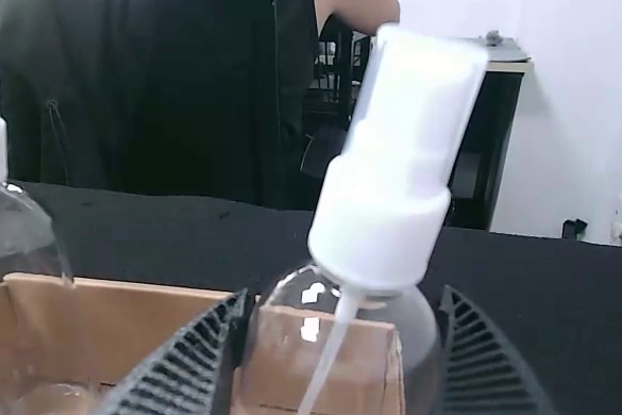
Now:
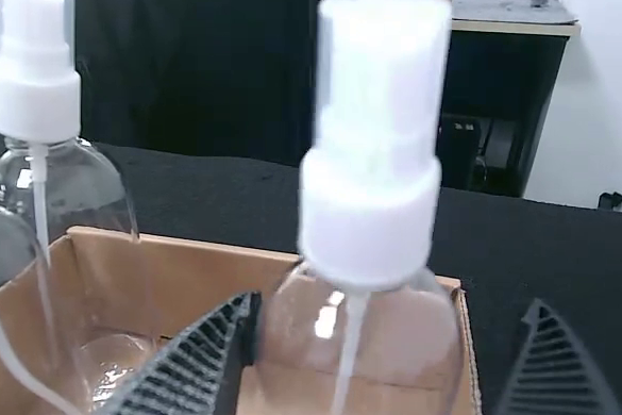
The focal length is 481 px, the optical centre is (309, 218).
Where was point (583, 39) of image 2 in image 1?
[536, 75]
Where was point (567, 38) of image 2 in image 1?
[522, 75]
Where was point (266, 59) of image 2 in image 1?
[228, 99]
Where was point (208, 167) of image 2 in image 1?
[167, 206]
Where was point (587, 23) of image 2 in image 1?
[540, 60]
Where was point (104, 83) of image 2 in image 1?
[65, 125]
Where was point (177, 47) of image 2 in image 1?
[139, 89]
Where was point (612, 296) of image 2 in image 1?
[554, 322]
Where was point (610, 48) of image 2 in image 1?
[563, 83]
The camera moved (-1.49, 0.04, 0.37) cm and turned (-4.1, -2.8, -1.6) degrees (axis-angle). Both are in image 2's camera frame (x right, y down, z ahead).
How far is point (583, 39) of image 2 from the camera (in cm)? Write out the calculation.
In image 1: (536, 75)
Lens distortion: small
Corrected for the turn = (536, 75) rotated by (4.1, 2.8, 1.6) degrees = (576, 40)
Parallax in x = 576 - 583 = -7 px, too small to triangulate
Depth by eye ≈ 134.8 cm
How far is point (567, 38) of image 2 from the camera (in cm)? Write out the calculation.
In image 1: (522, 75)
Lens distortion: small
Corrected for the turn = (522, 75) rotated by (4.1, 2.8, 1.6) degrees = (561, 39)
Parallax in x = 561 - 567 = -6 px, too small to triangulate
Depth by eye ≈ 137.0 cm
